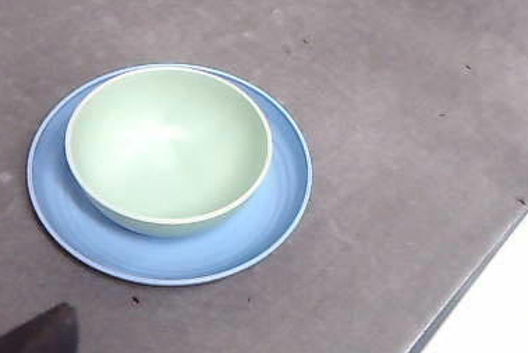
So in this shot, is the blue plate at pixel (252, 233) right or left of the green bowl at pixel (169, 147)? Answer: right
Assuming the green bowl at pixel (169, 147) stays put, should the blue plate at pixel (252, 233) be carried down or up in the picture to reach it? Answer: up
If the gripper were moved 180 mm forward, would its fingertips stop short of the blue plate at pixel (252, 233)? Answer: yes
